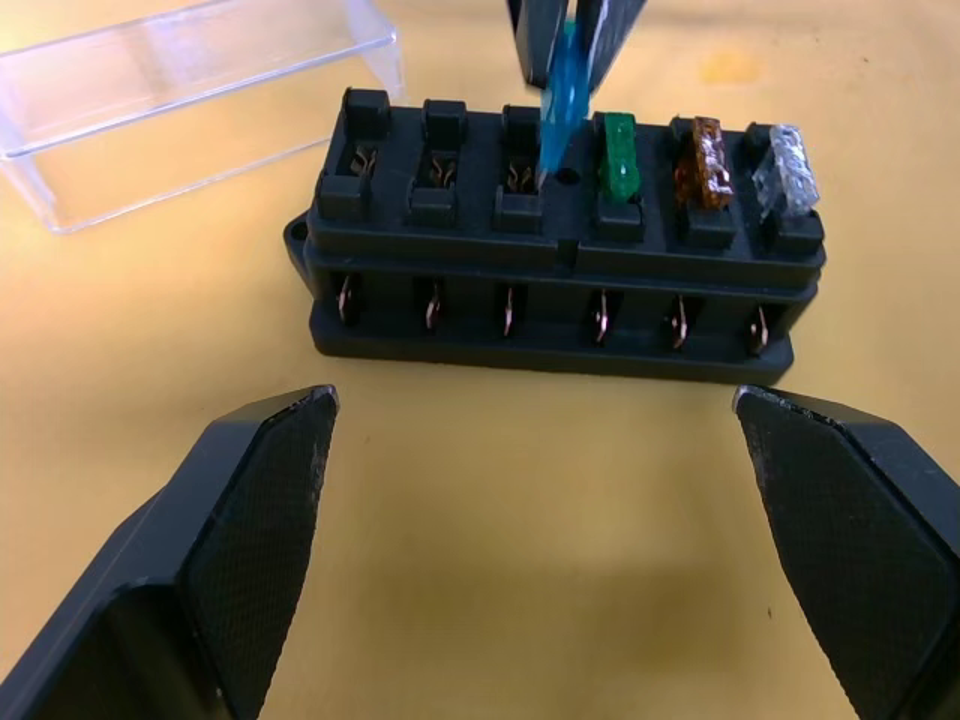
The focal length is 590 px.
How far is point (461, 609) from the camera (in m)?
0.096
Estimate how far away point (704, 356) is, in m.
0.114
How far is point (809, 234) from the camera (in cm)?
10.0
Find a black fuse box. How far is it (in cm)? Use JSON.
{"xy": [435, 255], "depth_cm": 10.7}
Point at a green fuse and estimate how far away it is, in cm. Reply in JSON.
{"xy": [618, 168], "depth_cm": 10.3}
